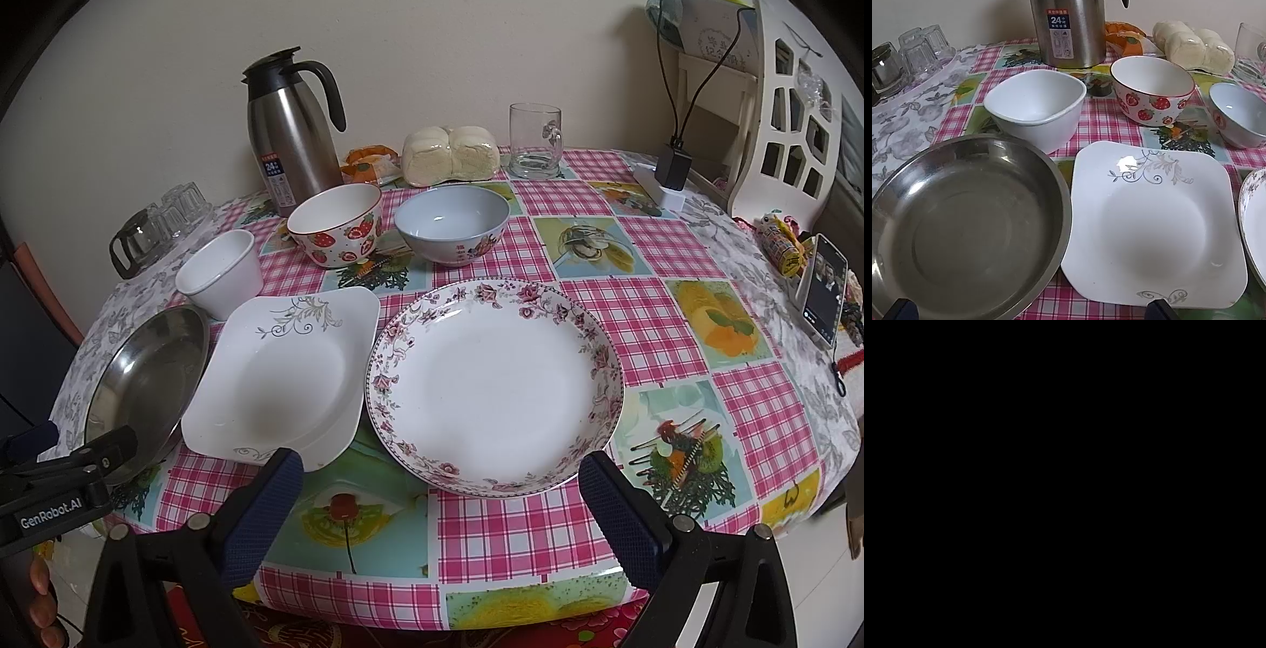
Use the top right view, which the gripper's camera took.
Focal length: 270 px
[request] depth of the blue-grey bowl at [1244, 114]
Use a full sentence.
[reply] The distance between the camera and the blue-grey bowl at [1244, 114] comes out to 34.2 centimetres.
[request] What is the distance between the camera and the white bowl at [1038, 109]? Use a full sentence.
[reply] The white bowl at [1038, 109] sits 37.2 centimetres from the camera.
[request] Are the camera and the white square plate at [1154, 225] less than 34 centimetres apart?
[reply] Yes.
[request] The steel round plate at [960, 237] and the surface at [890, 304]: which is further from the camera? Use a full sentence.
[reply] Of the steel round plate at [960, 237] and the surface at [890, 304], the one sitting further away is the steel round plate at [960, 237].
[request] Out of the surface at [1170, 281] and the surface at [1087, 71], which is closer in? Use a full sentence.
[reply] Between the surface at [1170, 281] and the surface at [1087, 71], the one that comes first in depth is the surface at [1170, 281].
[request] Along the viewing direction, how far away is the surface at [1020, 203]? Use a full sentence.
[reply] The z-distance from the camera to the surface at [1020, 203] is 27.3 centimetres.
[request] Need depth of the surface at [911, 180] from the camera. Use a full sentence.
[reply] Along the camera's viewing axis, the surface at [911, 180] is 28.6 centimetres out.
